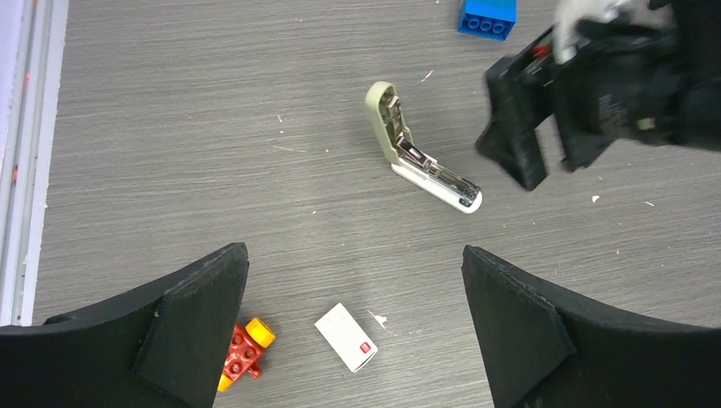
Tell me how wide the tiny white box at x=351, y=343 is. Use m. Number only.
0.030

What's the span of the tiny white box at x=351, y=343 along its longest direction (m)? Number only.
0.057

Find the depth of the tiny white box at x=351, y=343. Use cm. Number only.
33.3

